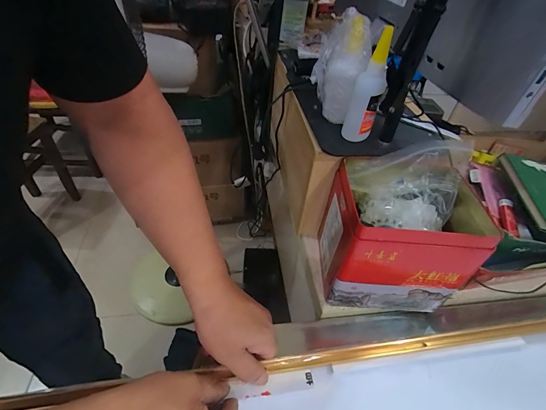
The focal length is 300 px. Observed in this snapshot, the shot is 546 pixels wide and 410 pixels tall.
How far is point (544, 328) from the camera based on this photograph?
43.6 centimetres

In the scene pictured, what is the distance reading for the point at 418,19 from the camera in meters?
0.333

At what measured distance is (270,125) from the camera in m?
0.836

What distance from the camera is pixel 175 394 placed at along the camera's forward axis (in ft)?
0.878

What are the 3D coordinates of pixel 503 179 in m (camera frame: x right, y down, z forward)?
(0.381, -0.043, 0.497)

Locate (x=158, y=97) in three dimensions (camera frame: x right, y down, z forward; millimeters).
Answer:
(-119, -112, 314)

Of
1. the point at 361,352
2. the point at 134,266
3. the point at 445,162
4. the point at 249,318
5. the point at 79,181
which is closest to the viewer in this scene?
the point at 249,318

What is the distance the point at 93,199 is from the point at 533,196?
6.035 ft

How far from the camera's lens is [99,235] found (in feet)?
5.231

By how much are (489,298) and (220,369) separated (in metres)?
0.446

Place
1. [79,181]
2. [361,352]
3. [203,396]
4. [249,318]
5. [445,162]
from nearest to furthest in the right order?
1. [203,396]
2. [249,318]
3. [361,352]
4. [445,162]
5. [79,181]

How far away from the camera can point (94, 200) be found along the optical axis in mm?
1669

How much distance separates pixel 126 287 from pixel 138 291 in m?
0.070

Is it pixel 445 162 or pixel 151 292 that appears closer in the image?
pixel 445 162

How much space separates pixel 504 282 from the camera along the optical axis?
488 mm

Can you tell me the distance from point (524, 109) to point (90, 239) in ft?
5.814

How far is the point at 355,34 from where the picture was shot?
1.256ft

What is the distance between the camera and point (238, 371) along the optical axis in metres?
0.324

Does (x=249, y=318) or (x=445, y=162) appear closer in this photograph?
(x=249, y=318)

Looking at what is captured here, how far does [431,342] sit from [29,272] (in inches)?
25.51

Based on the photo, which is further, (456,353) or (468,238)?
(456,353)

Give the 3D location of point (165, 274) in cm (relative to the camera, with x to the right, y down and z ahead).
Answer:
(-46.5, 30.0, 130.1)

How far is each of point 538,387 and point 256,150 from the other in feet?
2.692
